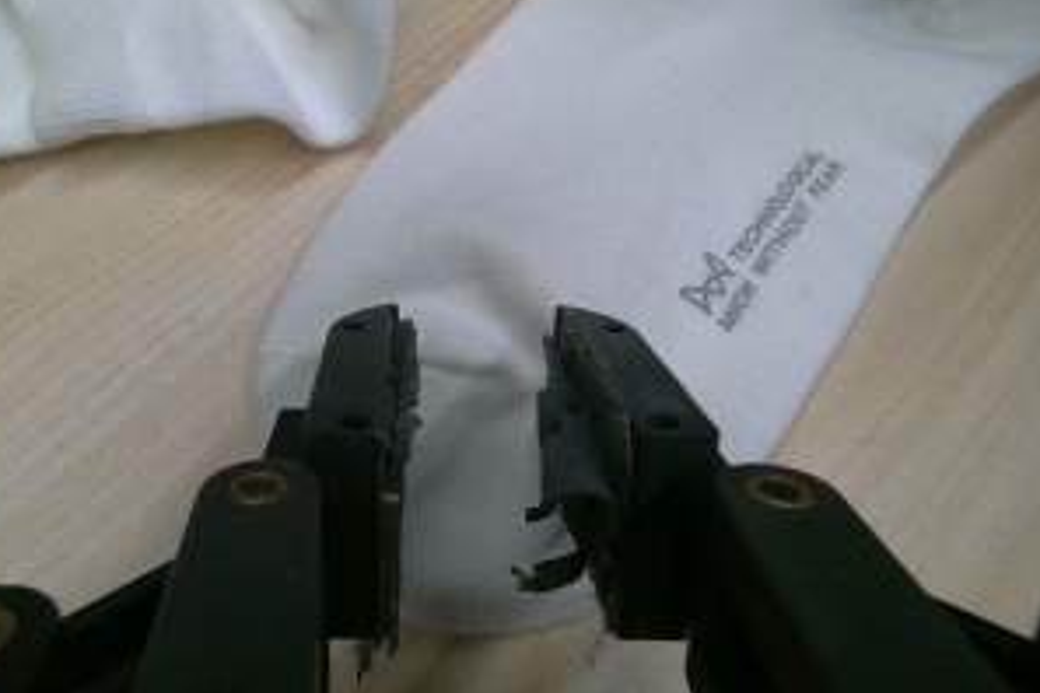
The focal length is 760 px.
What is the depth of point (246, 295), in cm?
12.3
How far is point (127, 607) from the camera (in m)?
0.063
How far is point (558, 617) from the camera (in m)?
0.107
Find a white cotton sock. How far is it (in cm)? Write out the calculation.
Position in the image: (663, 169)
Opposite edges: (485, 50), (822, 361)
Size in the image = √((822 − 485)² + (361 − 50)²) = 459 px
Actual size ≈ 8.3 cm
Depth = focal length × actual size ÷ size in the image = 760 × 8.3 ÷ 459 = 13.7 cm
